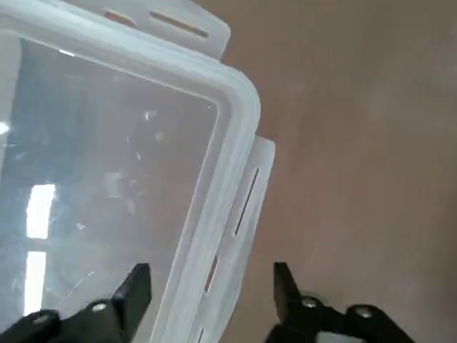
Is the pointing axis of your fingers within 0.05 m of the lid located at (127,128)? no
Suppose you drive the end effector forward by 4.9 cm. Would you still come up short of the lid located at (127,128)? yes
